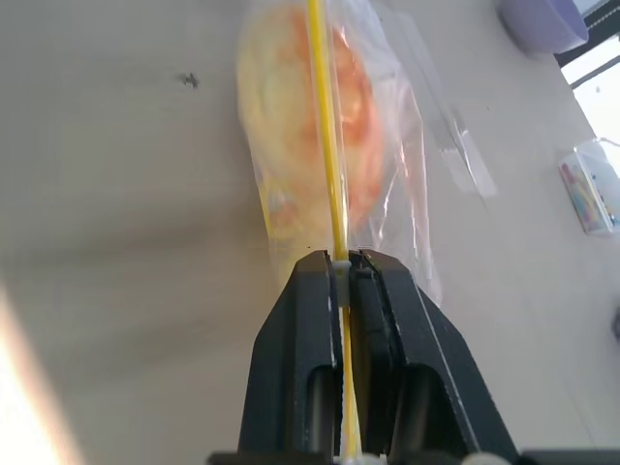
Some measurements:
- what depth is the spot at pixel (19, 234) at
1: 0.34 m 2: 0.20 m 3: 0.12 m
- 3
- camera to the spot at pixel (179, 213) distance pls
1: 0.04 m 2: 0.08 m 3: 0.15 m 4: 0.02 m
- 3
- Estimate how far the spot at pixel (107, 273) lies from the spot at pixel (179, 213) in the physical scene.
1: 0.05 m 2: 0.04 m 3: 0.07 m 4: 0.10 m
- 2
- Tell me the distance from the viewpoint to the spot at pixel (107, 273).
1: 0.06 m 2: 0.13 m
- 2
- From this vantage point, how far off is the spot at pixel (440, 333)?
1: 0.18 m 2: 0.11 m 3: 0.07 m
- 3
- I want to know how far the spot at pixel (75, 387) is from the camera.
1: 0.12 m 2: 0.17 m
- 1
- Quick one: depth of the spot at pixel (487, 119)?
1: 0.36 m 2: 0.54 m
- 1
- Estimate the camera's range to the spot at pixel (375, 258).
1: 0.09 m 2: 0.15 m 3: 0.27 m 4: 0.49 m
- 1
